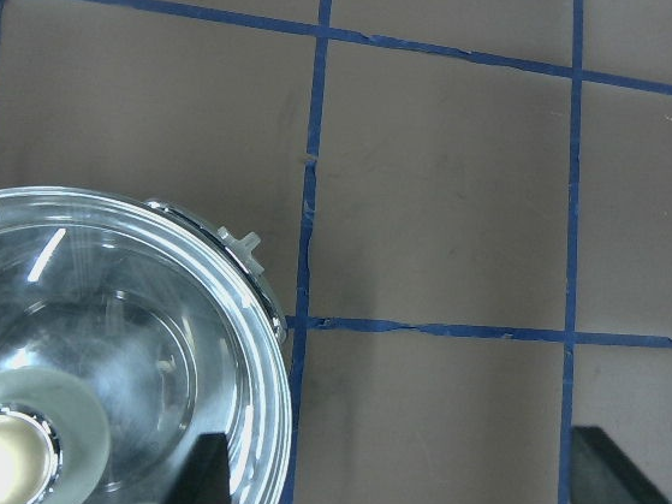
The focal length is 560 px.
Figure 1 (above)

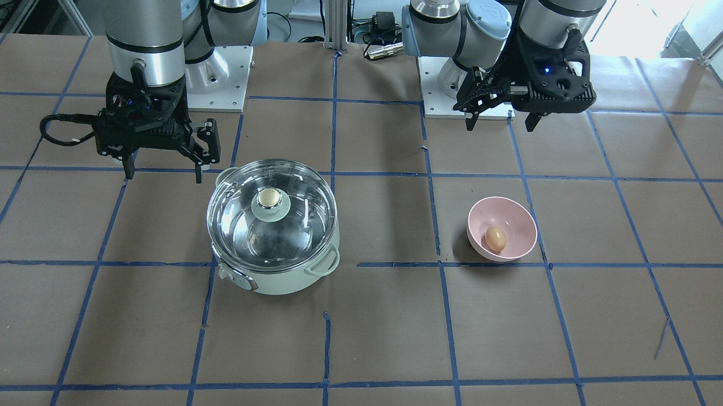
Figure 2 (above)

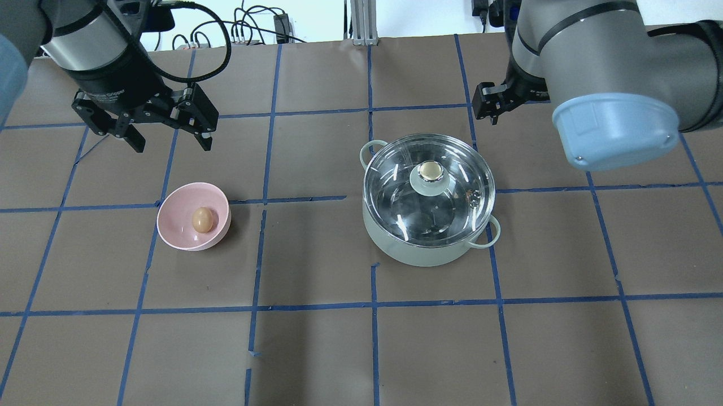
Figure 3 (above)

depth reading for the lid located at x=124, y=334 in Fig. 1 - 0.384 meters
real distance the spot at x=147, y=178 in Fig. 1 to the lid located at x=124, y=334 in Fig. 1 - 0.119 meters
